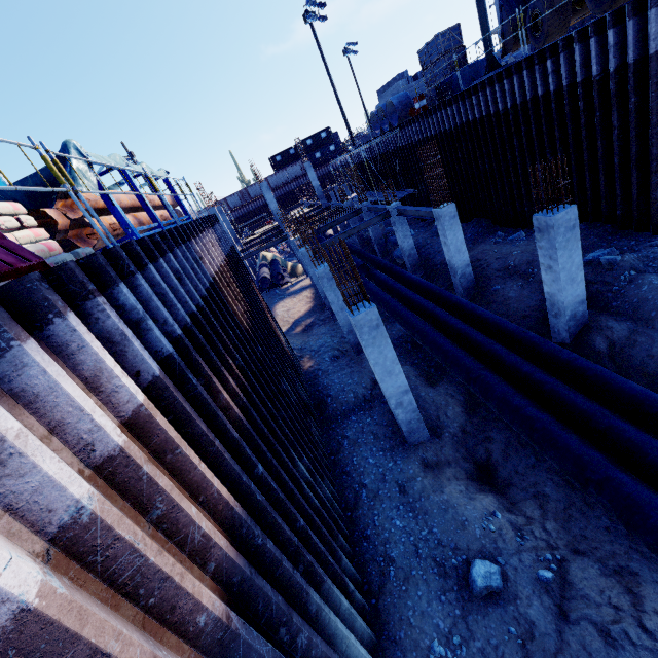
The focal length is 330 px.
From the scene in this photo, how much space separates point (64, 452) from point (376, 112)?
28722mm

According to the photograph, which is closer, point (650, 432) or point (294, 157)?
point (650, 432)

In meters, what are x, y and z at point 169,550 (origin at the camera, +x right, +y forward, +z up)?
(-1.20, 2.48, -1.67)

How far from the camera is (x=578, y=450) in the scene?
18.6 feet

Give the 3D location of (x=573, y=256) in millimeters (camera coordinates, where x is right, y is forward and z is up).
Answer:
(5775, 7781, 1714)

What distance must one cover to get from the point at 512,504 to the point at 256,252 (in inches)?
913

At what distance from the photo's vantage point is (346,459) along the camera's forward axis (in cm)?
954

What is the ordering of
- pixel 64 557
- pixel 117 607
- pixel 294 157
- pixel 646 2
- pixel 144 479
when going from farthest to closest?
pixel 294 157
pixel 646 2
pixel 144 479
pixel 117 607
pixel 64 557

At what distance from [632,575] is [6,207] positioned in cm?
1078

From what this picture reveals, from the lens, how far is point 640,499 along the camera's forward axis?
476 cm

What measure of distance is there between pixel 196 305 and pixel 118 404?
3.03m

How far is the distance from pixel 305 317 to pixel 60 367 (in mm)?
19898

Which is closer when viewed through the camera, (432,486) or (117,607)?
(117,607)

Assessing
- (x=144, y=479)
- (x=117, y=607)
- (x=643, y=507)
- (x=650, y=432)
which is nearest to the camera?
(x=117, y=607)

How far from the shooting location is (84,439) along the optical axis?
7.09 ft

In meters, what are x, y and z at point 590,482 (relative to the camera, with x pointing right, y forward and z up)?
(4.22, 5.30, -2.48)

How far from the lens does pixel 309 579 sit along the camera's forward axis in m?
4.60

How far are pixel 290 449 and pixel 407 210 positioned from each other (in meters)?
12.6

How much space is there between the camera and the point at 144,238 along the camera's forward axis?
179 inches

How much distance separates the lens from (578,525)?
251 inches

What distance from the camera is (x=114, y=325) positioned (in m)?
2.96

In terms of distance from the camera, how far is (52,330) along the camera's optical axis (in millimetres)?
2348

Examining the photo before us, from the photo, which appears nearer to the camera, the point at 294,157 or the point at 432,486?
the point at 432,486
